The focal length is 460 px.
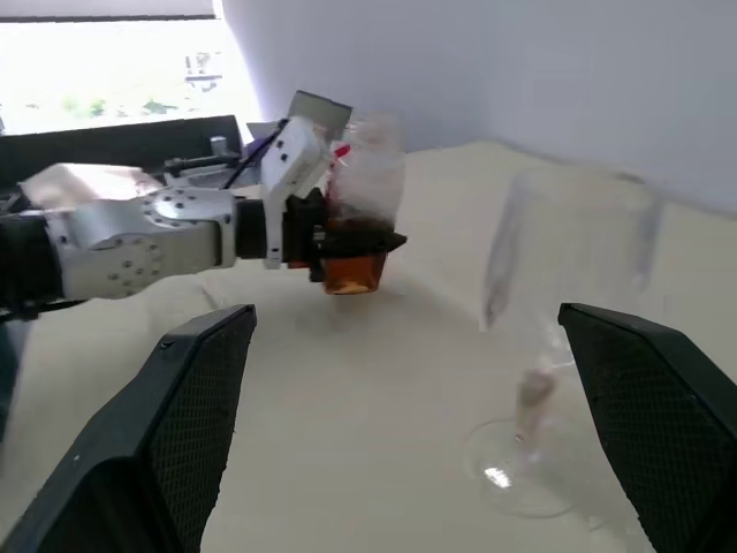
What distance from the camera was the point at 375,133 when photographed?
36.1 centimetres

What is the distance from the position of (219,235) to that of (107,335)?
134mm

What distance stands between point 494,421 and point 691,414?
0.24m

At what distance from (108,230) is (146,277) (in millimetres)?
43

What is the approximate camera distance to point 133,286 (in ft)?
1.07

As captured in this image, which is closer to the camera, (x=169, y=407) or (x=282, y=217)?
(x=169, y=407)

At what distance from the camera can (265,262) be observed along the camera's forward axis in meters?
0.37

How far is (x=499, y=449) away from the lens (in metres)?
0.27

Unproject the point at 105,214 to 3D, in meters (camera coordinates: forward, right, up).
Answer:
(0.310, -0.176, 0.041)

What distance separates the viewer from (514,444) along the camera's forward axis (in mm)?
273

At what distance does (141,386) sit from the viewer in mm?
65

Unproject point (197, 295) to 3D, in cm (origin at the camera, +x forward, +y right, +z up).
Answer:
(42.9, -15.5, -2.0)

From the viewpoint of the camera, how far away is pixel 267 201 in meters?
0.35

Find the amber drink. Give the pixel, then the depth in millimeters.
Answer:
(351, 271), 393 millimeters

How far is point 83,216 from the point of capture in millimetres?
305

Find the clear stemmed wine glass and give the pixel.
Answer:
(562, 288)

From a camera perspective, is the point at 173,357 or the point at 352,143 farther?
the point at 352,143

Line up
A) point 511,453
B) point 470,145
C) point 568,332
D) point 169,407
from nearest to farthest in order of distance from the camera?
point 169,407
point 568,332
point 511,453
point 470,145

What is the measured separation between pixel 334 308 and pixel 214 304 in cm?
11.0
